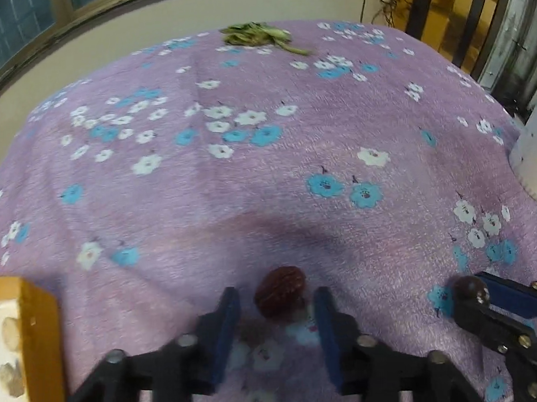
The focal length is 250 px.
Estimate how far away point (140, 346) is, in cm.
11.6
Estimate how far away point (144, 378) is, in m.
0.06
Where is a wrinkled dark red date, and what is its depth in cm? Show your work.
Position in the image: (278, 296)
Endpoints: (256, 305), (305, 279)
Span in pixels = sqrt((305 - 256)^2 + (305 - 279)^2) = 55 px
Actual span: about 2.8 cm
Distance from the camera = focal length * actual span / span in pixels = 250 * 2.8 / 55 = 12.7 cm
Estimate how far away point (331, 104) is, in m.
0.21
